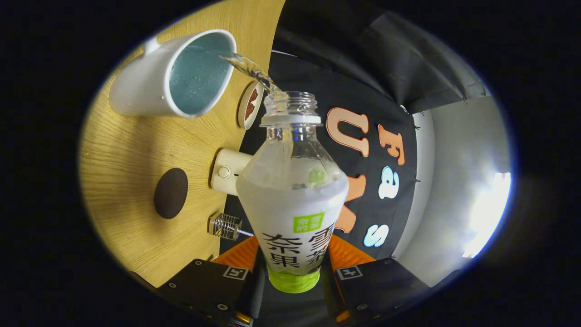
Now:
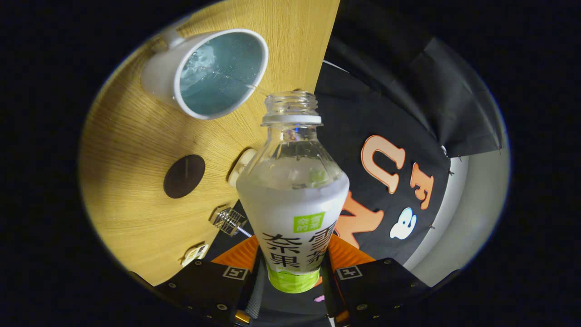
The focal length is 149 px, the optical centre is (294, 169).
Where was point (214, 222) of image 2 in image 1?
[213, 232]
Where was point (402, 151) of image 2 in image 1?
[364, 116]
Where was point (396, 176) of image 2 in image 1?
[364, 140]
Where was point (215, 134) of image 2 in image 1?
[188, 142]
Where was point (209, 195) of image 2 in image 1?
[199, 206]
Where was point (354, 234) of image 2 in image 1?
[346, 204]
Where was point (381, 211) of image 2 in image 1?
[362, 176]
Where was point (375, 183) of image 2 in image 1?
[347, 151]
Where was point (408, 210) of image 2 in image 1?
[387, 168]
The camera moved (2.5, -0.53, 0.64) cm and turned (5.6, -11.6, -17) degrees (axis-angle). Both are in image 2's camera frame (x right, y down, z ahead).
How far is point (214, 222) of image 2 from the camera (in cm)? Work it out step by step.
Match in image 1: (213, 232)
Lens distortion: too large to triangulate
Depth by eye ≈ 40.6 cm
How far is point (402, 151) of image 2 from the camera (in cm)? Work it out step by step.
Match in image 1: (364, 116)
Lens distortion: too large to triangulate
Depth by eye ≈ 70.6 cm
